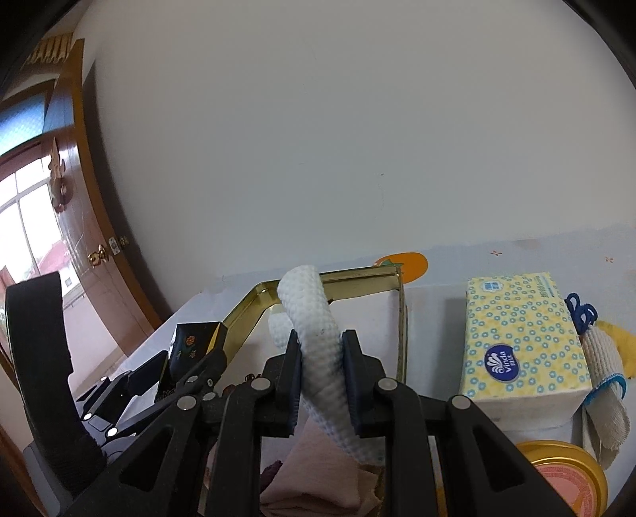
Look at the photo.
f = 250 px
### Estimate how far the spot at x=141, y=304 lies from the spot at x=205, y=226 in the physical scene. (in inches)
That's roughly 16.6 in.

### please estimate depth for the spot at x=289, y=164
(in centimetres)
Maybe 39.4 cm.

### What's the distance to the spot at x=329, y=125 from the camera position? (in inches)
I'd say 13.4 in.

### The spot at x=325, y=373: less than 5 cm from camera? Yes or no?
no

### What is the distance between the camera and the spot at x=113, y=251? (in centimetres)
That's 57.1 cm.

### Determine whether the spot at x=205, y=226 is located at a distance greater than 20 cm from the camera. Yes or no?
yes

